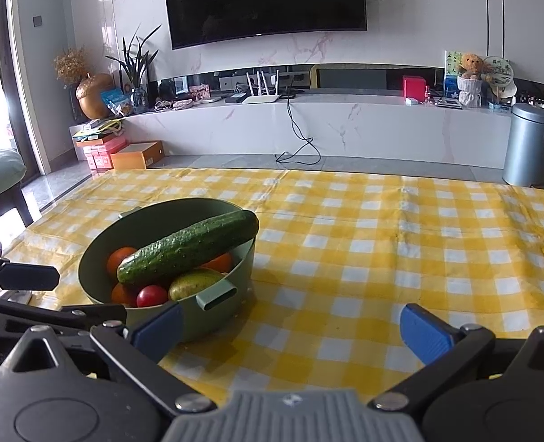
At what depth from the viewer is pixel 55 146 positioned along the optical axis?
7.921ft

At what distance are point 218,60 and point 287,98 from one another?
580 mm

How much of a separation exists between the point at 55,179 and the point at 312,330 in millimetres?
2607

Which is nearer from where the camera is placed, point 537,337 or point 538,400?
point 538,400

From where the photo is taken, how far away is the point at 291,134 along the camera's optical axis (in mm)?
1837

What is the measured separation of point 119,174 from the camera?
2.570ft

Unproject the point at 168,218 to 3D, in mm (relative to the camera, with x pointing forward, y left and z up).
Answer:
(425, 135, 3)

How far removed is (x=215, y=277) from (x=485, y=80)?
186.5 cm

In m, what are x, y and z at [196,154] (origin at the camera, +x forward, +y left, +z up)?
(2.087, 0.480, 0.421)

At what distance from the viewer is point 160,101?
2.209 meters

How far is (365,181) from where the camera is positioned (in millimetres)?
595

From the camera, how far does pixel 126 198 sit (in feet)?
2.133

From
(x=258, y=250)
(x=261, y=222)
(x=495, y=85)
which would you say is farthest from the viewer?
(x=495, y=85)

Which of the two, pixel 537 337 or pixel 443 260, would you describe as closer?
pixel 537 337

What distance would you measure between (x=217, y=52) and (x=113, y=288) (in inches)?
78.32

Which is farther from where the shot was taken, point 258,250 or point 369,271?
point 258,250

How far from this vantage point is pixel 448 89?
162.0 centimetres

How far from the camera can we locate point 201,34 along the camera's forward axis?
1.836m

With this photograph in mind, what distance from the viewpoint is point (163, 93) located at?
89.43 inches

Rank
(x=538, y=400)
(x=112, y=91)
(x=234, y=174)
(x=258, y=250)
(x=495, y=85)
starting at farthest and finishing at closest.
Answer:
1. (x=112, y=91)
2. (x=495, y=85)
3. (x=234, y=174)
4. (x=258, y=250)
5. (x=538, y=400)

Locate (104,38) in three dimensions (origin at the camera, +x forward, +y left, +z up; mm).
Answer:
(2109, 1324, 1411)

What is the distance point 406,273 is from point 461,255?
0.285 ft

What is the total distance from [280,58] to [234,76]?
333 millimetres
